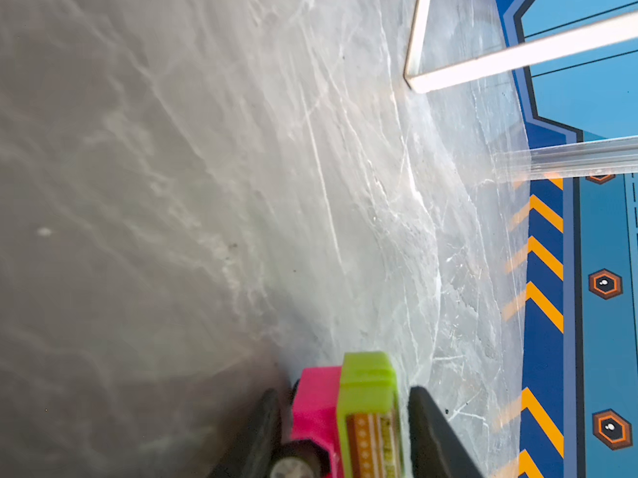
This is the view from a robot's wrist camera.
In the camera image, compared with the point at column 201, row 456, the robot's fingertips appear higher.
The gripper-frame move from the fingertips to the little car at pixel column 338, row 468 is 0.1 cm left, 0.3 cm down and 1.5 cm back.
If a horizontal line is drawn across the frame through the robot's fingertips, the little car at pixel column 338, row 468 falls below it.
